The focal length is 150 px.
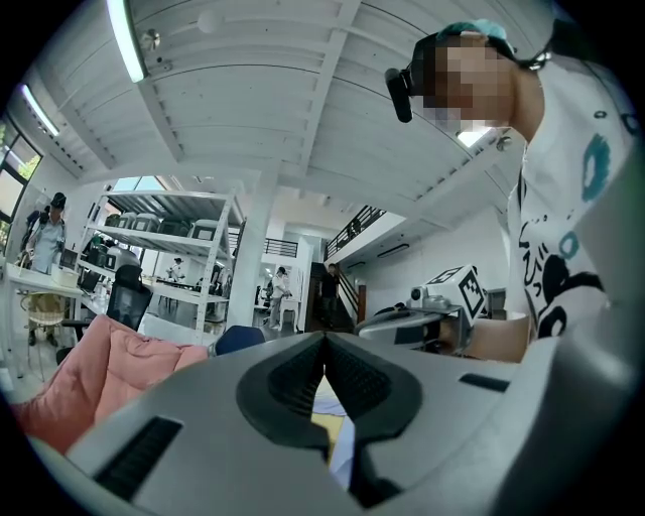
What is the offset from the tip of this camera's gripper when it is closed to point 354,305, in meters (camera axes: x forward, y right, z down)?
(4.175, 0.921, 1.352)

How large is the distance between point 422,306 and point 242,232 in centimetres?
181.1

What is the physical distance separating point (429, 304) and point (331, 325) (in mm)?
3965

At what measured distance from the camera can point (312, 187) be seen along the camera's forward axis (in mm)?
2095

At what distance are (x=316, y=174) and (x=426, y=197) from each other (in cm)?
187.6

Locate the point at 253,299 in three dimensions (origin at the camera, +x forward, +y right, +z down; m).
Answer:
(1.467, -0.714, 0.435)

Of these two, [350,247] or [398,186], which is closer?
[398,186]

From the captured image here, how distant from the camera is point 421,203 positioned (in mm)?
2329

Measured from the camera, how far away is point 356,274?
6.606 metres

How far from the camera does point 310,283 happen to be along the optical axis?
3.739m

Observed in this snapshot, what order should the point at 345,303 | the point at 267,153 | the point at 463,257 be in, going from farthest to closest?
the point at 345,303
the point at 463,257
the point at 267,153

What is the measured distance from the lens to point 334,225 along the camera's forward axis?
6641 millimetres

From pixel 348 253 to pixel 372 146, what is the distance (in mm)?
3772

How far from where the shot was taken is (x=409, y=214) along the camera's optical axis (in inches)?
96.61

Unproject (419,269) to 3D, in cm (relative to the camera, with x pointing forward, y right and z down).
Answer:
(360.1, 255.8, 30.7)

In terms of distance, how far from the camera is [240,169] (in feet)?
5.750

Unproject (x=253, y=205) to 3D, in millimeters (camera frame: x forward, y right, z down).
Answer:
(1654, -814, -626)

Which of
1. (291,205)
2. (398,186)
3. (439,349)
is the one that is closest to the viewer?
(439,349)

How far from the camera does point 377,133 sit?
1408 millimetres

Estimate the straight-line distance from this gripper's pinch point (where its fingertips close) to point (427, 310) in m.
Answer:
0.146

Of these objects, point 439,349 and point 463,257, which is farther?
point 463,257

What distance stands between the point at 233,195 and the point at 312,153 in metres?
1.247

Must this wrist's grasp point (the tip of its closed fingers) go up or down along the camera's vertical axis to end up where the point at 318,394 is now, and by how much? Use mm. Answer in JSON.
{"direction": "down", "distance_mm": 450}

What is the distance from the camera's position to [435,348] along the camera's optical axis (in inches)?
6.34

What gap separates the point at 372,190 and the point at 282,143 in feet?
4.892

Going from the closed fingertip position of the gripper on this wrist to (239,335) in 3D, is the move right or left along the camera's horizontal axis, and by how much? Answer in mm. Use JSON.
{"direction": "left", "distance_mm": 722}

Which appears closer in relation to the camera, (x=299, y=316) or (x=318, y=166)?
(x=318, y=166)
